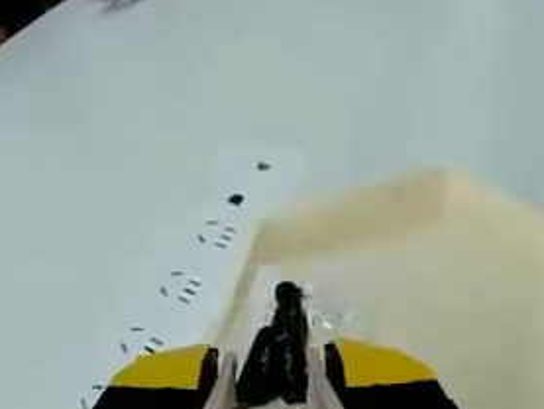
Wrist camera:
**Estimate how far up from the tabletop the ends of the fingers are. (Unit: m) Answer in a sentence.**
To bring its tips level with the tabletop, the hand must descend 0.086m.

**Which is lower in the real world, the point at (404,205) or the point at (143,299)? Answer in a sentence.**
The one that's lower is the point at (143,299).

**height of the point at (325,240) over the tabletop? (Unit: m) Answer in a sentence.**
Relative to the tabletop, the height of the point at (325,240) is 0.016m.

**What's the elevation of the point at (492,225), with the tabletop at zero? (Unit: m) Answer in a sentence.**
The point at (492,225) is 0.019m above the tabletop.

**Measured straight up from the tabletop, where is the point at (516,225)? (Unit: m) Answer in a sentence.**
The point at (516,225) is 0.025m above the tabletop.

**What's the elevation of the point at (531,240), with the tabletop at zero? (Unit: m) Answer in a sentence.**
The point at (531,240) is 0.022m above the tabletop.

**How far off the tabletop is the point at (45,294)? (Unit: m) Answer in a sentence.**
Measured up from the tabletop, the point at (45,294) is at 0.000m.

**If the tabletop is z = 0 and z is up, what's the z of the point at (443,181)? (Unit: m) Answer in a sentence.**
Measured up from the tabletop, the point at (443,181) is at 0.030m.

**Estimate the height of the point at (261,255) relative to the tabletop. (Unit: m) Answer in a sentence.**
The point at (261,255) is 0.028m above the tabletop.

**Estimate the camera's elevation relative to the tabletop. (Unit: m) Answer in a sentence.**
The lens's height over the tabletop is 0.206m.

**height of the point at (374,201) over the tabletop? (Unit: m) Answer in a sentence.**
The point at (374,201) is 0.025m above the tabletop.

